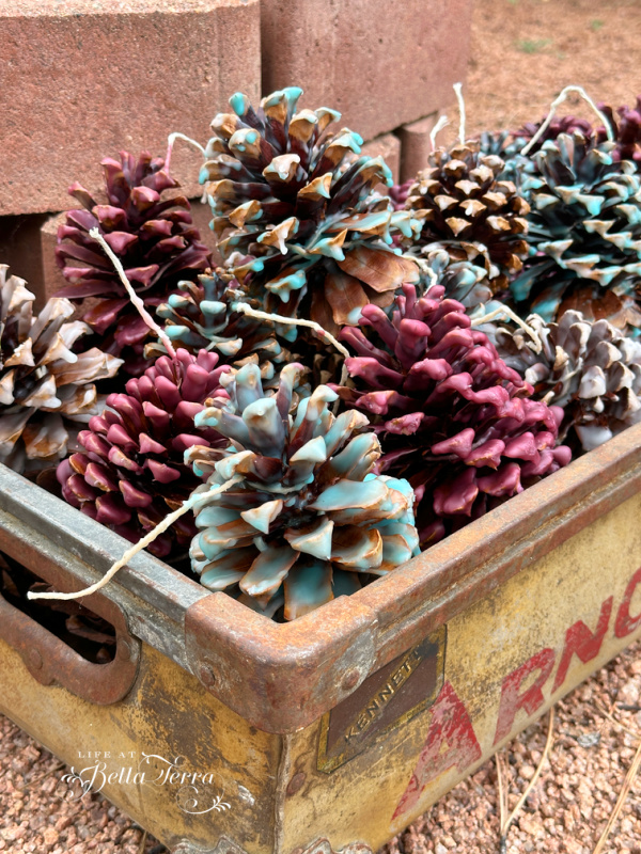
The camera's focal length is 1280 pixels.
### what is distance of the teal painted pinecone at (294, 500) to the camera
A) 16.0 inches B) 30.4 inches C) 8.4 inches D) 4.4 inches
A) 16.0 inches

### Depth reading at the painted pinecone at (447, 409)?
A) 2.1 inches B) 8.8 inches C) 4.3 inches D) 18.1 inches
D) 18.1 inches

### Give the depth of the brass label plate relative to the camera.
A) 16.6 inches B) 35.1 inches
A) 16.6 inches

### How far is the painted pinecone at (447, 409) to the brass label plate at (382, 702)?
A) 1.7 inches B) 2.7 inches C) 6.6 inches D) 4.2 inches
D) 4.2 inches

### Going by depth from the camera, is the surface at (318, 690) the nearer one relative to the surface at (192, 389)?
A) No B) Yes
B) Yes

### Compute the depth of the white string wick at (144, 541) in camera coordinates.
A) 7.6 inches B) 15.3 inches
B) 15.3 inches

